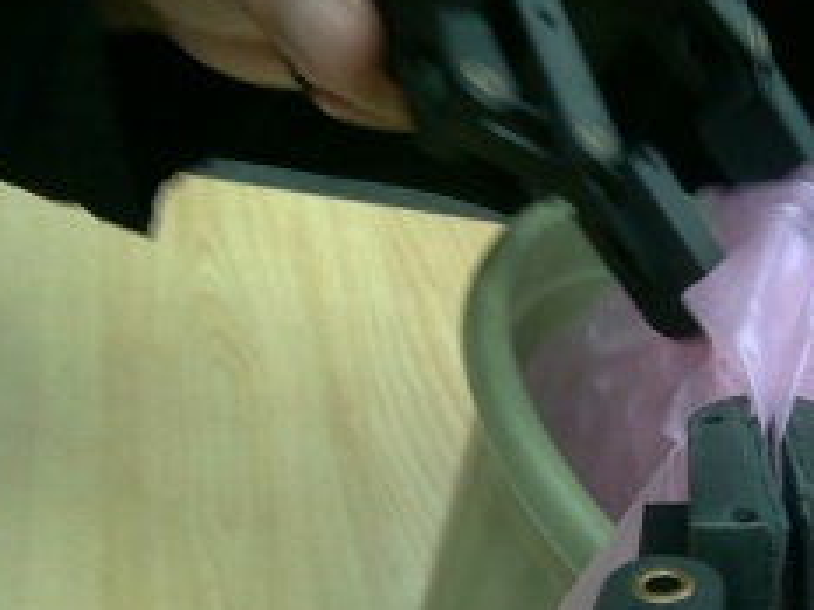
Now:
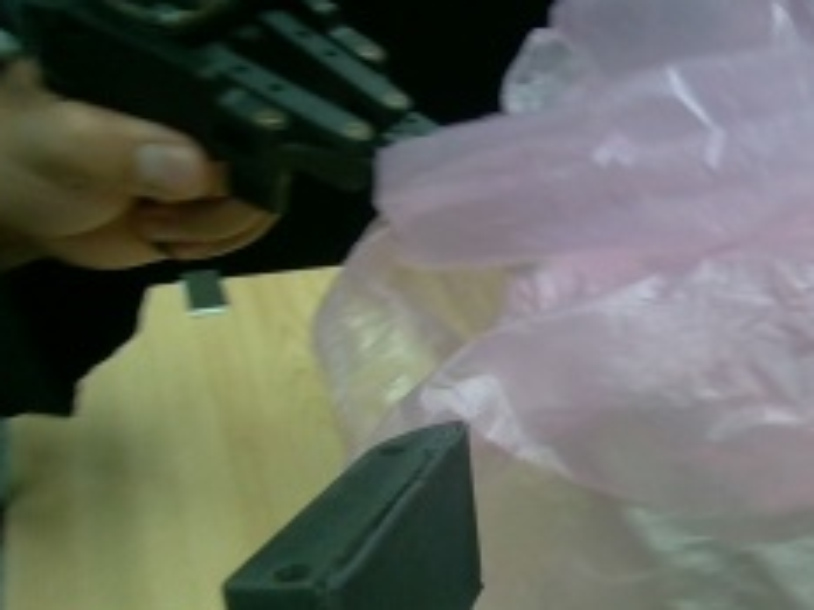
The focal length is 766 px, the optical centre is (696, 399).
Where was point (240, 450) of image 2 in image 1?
[121, 367]
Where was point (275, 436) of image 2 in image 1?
[163, 360]
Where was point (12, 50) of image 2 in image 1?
out of view
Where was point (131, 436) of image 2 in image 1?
out of view
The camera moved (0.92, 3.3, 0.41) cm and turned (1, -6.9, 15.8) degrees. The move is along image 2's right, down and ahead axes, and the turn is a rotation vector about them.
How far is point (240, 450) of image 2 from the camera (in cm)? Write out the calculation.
Same point in image 1: (121, 367)
Lens distortion: small
Corrected for the turn = (121, 367) rotated by (-1, 6.9, -15.8) degrees = (266, 516)
Shift in y = 516 - 450 = 66 px
Pixels from centre = 516 - 399 = 117 px
Depth = (focal length × move down - pixels from centre × move ahead) / shift = (766 × 3.3 - 117 × 0.41) / 66 = (2527.8 - 47.97) / 66 = 2479.83 / 66 = 37.6 cm
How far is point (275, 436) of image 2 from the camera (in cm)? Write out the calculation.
Same point in image 1: (163, 360)
Lens distortion: small
Corrected for the turn = (163, 360) rotated by (-1, 6.9, -15.8) degrees = (299, 500)
Shift in y = 500 - 436 = 64 px
Pixels from centre = 500 - 399 = 101 px
Depth = (focal length × move down - pixels from centre × move ahead) / shift = (766 × 3.3 - 101 × 0.41) / 64 = (2527.8 - 41.41) / 64 = 2486.39 / 64 = 38.8 cm
